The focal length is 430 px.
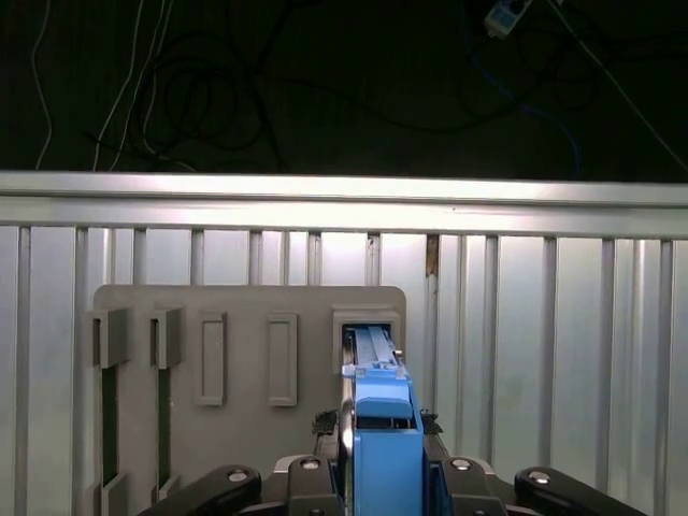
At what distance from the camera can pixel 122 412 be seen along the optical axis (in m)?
0.279

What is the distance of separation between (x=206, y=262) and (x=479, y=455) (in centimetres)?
22.7

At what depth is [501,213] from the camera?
287 millimetres

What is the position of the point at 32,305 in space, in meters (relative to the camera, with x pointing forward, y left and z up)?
(0.287, 0.213, -0.029)

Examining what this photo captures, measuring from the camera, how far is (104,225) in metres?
0.289

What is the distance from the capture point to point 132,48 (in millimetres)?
1130

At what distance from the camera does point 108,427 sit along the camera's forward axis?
0.273 metres

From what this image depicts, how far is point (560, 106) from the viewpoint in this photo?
1098 millimetres

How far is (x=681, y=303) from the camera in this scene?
28.6cm

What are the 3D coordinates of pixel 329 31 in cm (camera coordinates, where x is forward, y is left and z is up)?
(110.0, 3.7, 60.3)

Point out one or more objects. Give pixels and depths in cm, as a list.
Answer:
- matte grey plastic fixture plate (248, 312): 27.8 cm
- disk (384, 441): 12.7 cm

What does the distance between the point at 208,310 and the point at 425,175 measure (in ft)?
3.013

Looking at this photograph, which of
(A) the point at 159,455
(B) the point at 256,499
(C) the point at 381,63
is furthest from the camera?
(C) the point at 381,63

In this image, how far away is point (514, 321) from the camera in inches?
11.30

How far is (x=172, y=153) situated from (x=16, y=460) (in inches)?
38.20

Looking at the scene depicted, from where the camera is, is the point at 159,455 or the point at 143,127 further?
the point at 143,127

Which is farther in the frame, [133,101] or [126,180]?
[133,101]

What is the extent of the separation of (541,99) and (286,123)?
2.188 ft
